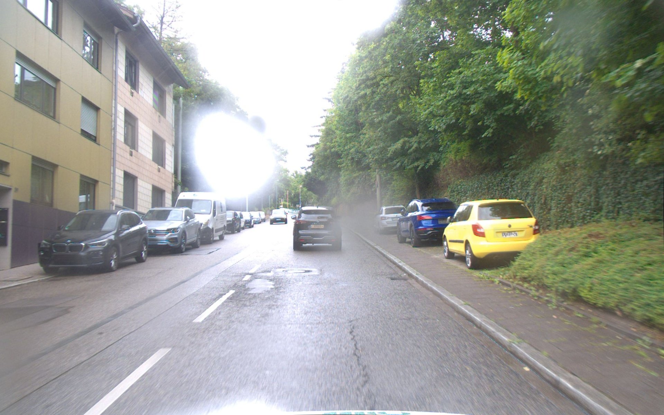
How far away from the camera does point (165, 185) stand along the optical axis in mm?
30968

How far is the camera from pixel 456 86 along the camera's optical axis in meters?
18.5

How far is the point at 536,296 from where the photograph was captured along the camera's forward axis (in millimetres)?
8516

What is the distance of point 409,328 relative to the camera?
711 cm

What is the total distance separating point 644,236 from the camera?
8.40 metres

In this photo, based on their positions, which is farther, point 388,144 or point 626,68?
point 388,144

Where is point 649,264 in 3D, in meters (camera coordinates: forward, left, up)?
(6.72, -3.75, -0.68)

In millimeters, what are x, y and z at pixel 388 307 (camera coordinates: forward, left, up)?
(8727, -791, -1541)

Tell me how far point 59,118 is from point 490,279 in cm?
1512

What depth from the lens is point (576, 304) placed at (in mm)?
7453

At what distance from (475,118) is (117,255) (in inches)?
492

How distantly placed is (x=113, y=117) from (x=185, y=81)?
9.17 m

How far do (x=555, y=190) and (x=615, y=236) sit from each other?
7180 mm

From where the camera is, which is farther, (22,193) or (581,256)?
(22,193)

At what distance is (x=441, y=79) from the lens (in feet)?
69.5

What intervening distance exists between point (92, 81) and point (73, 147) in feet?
9.97

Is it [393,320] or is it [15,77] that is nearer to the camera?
[393,320]

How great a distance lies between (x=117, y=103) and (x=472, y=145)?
49.8 ft

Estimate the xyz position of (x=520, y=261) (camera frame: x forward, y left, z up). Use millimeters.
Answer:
(9986, -3282, -985)

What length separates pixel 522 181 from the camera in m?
17.8

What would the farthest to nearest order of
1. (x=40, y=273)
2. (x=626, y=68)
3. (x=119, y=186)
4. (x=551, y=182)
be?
1. (x=119, y=186)
2. (x=551, y=182)
3. (x=40, y=273)
4. (x=626, y=68)

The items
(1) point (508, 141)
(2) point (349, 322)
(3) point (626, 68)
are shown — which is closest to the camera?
(3) point (626, 68)

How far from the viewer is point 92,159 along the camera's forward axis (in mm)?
21353
